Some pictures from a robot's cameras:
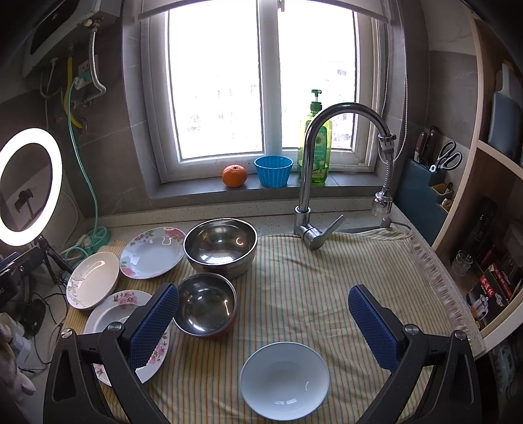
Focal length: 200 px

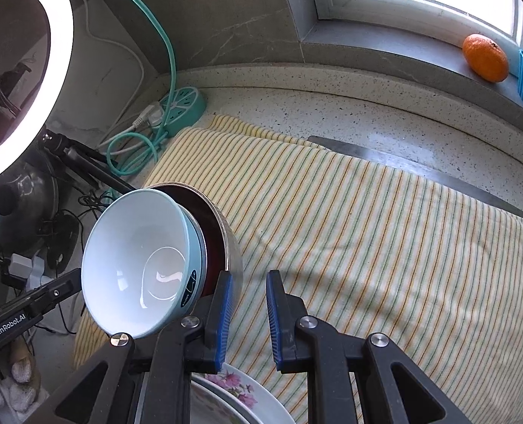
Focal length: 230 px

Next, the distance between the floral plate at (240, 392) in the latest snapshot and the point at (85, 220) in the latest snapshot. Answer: The distance is about 16.8 in.
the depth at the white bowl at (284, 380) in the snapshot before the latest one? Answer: Roughly 8.1 in from the viewpoint.
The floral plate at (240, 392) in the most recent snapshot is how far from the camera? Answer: Approximately 5.6 in.
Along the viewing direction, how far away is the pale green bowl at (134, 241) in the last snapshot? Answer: I'd say 6.7 in.
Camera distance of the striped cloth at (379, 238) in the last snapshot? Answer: Looks like 7.3 in.
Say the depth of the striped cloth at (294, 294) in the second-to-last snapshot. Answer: Depth: 14.2 in.
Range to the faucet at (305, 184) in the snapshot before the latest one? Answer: 17.1 in or so.
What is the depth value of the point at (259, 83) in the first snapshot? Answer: That's 21.2 in.
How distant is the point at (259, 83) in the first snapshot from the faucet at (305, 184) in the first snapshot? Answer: They're about 15.6 in apart.
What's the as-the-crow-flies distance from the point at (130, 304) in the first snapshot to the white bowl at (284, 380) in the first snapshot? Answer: Looks like 12.3 in.
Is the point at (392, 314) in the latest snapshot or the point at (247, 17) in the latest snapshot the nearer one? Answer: Pretty sure it's the point at (392, 314) in the latest snapshot.
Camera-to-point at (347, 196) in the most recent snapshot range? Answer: Estimated at 8.4 in.
